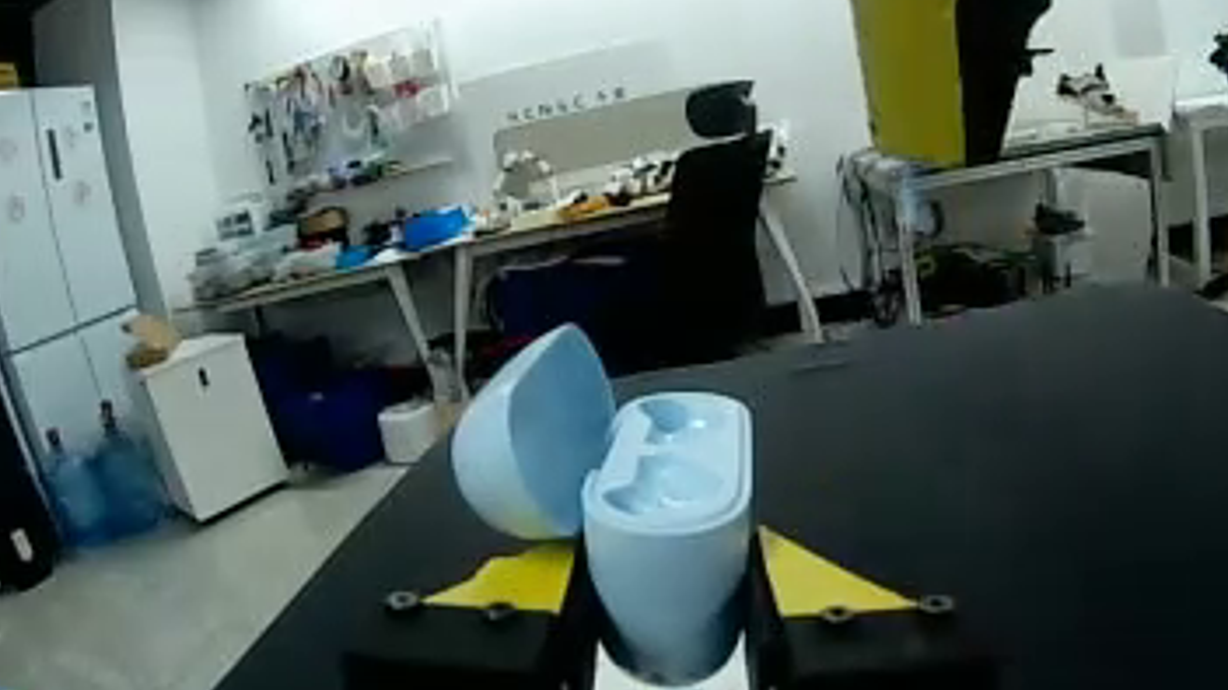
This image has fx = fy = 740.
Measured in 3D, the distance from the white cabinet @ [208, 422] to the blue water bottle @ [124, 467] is 47.3 cm.
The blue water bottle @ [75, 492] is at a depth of 201.3 cm.
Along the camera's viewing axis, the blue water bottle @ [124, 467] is 214.3 cm out.
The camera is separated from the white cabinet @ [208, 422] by 222.4 cm.
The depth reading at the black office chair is 220.2 cm.
